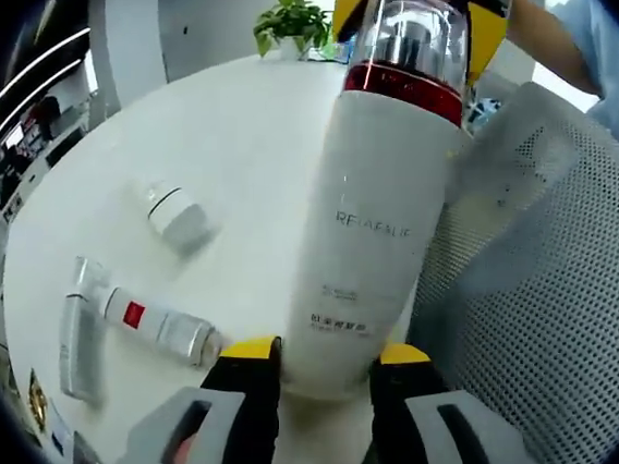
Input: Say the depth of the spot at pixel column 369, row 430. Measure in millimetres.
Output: 85 millimetres
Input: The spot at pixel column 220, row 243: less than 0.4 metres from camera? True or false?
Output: True
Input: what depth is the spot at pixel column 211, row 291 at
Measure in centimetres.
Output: 14.4 centimetres
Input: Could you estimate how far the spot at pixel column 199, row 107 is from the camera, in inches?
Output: 16.6 inches
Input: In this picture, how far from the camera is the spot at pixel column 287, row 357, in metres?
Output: 0.088 metres
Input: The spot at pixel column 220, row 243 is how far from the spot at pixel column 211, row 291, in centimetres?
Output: 4.1 centimetres
